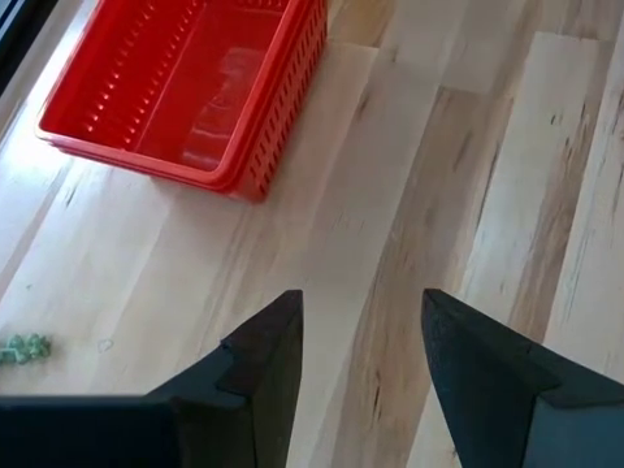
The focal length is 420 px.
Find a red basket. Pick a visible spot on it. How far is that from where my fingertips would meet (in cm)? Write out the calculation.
Where the fingertips would meet: at (368, 311), depth ≈ 11.0 cm
Red basket: at (191, 90), depth ≈ 27.3 cm
Forward = object depth − fingertip depth = 27.3 − 11.0 = 16.3 cm
Right of the fingertips ≈ -10.0 cm
Down from the fingertips ≈ -11.5 cm
Straight-line distance = √(forward² + right² + down²) = √(16.3² + (-10.0)² + (-11.5)²) = 22.3 cm
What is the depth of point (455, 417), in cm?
8.5
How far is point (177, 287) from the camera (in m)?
0.250
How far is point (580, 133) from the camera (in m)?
0.230
